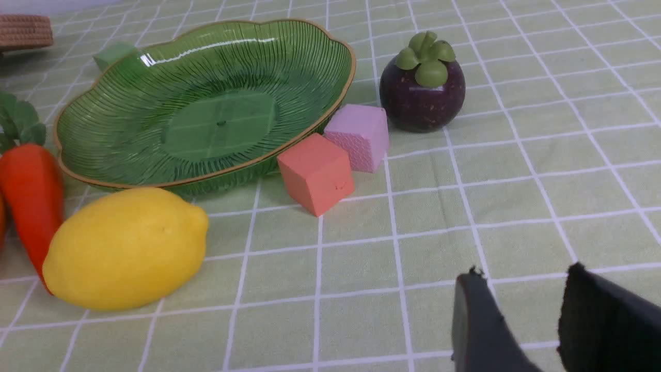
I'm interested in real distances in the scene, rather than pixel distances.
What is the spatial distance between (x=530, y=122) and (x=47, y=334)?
0.350 m

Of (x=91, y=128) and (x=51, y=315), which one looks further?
(x=91, y=128)

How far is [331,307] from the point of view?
0.856 feet

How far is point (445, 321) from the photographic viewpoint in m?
0.243

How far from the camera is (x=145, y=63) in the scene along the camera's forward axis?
0.457 metres

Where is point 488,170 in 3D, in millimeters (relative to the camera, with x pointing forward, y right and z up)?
(319, 100, 16)

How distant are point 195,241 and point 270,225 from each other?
0.060 meters

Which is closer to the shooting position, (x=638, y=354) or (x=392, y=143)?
(x=638, y=354)

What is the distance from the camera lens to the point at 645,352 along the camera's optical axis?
3.12 inches

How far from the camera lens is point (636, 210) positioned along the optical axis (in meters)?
0.274

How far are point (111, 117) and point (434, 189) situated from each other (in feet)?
0.966

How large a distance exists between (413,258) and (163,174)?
215 mm

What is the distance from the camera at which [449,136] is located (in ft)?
1.155

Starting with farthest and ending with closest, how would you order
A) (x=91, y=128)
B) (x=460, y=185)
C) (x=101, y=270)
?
1. (x=91, y=128)
2. (x=460, y=185)
3. (x=101, y=270)

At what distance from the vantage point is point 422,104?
33.5 centimetres

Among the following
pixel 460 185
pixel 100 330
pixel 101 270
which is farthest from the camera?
pixel 460 185

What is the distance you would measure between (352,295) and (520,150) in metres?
0.162

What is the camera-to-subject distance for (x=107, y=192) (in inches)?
14.63

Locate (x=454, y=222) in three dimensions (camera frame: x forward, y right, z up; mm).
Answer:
(291, 70, -17)

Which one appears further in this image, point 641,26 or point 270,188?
point 641,26

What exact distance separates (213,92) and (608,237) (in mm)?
359

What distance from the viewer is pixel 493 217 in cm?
28.8

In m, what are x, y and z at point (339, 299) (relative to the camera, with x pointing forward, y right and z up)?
(0.264, -0.001, -0.059)
